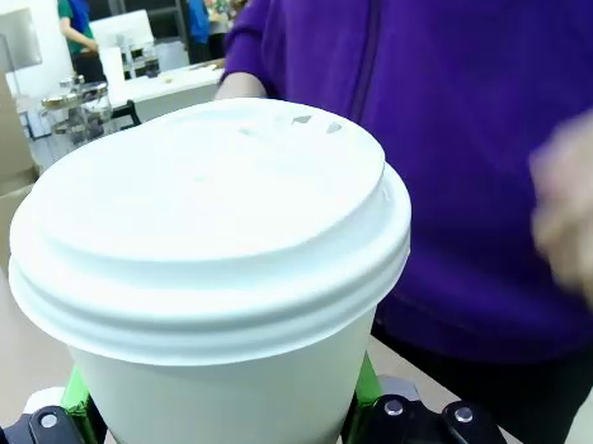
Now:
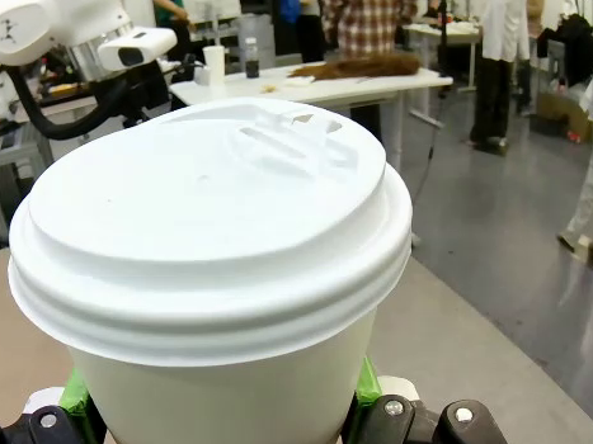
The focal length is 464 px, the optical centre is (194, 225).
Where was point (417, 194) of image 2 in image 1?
hidden
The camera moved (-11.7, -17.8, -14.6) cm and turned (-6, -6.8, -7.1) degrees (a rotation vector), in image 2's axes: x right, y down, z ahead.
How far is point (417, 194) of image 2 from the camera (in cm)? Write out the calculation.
Same point in image 1: hidden, so can't triangulate
Estimated depth ≈ 277.7 cm
